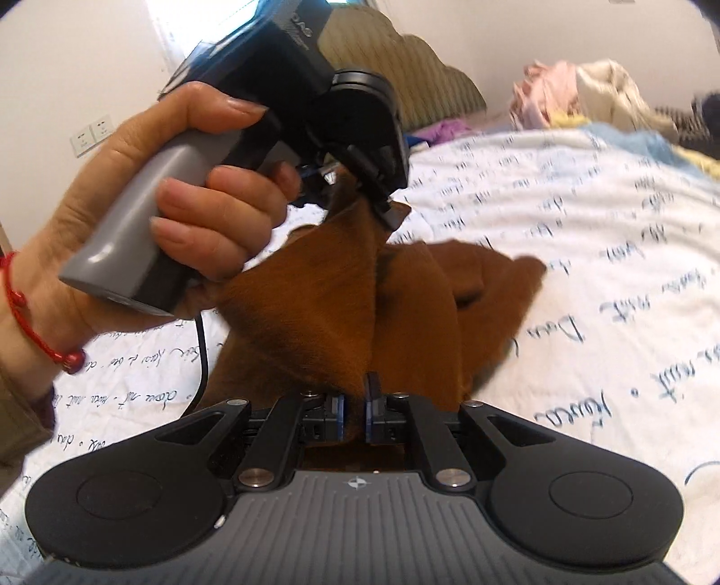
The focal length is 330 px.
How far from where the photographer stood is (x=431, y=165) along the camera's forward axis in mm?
580

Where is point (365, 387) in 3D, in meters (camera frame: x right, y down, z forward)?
(0.003, 0.029, 0.108)

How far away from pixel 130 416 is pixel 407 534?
12.25 inches

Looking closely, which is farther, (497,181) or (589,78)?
(589,78)

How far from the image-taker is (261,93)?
5.18 inches

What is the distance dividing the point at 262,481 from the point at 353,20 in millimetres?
1802

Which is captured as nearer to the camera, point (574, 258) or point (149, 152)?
point (149, 152)

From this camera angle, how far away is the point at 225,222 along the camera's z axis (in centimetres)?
12.1

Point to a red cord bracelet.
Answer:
[73,362]

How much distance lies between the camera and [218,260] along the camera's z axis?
122mm

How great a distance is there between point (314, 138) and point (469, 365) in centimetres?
14.9

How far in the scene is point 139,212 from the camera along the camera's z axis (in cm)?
9.9

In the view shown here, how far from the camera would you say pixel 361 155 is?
17.6 centimetres

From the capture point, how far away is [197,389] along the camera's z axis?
258mm

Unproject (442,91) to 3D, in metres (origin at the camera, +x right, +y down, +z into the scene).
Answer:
(0.501, -1.212, 1.627)

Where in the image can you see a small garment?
(405, 310)

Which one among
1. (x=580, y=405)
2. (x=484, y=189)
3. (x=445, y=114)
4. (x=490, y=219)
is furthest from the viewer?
(x=445, y=114)

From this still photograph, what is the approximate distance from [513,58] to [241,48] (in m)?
2.221

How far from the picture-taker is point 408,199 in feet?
1.545
